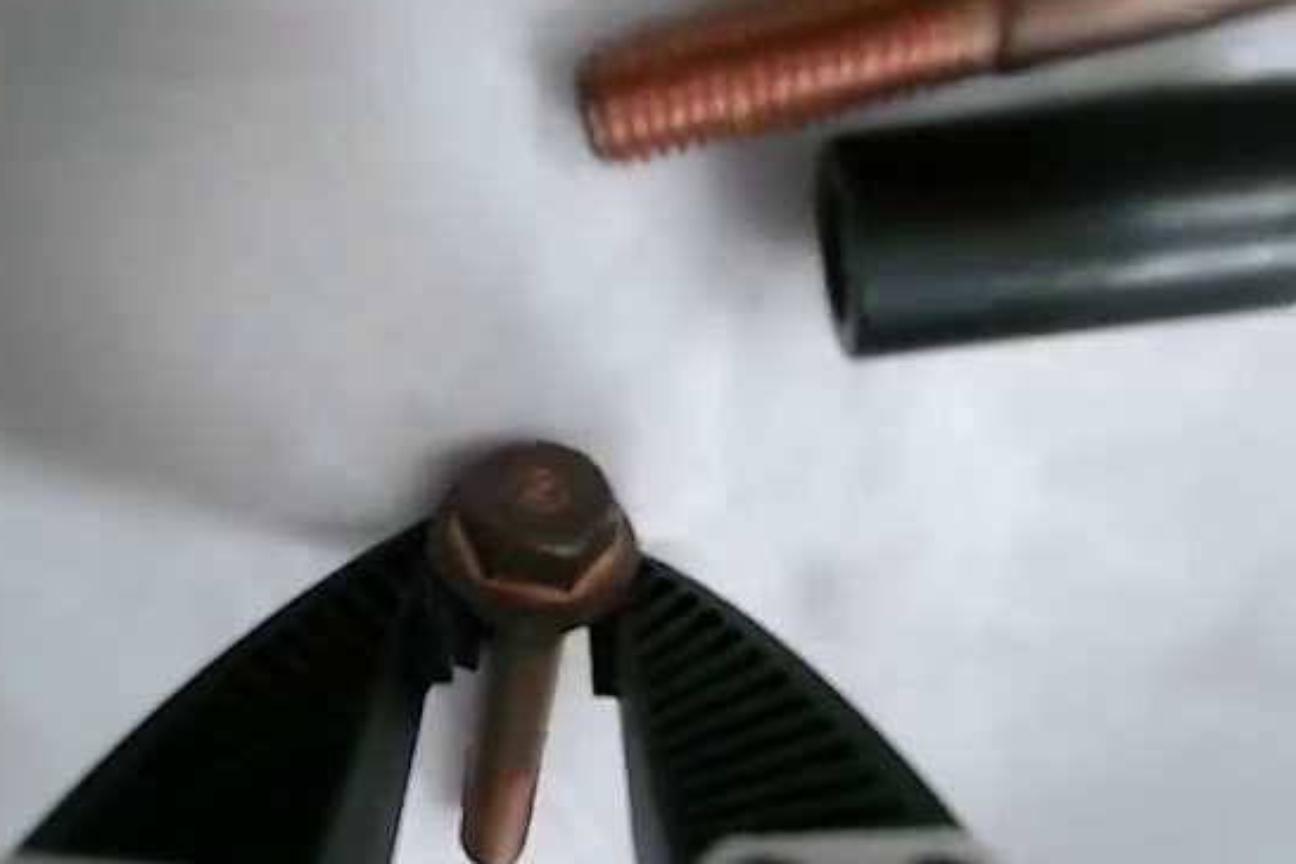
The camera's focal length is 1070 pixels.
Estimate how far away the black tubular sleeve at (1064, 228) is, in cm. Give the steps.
True size ≈ 1.8 cm
Endpoints: (1050, 103), (1077, 330)
Size in pixels = √((1077 − 1050)² + (330 − 103)²) = 229 px
Distance = focal length × true size ÷ size in pixels = 1070 × 1.8 ÷ 229 = 8.4 cm
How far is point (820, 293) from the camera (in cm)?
10.4
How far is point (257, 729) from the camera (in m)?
0.095
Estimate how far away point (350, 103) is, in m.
0.095
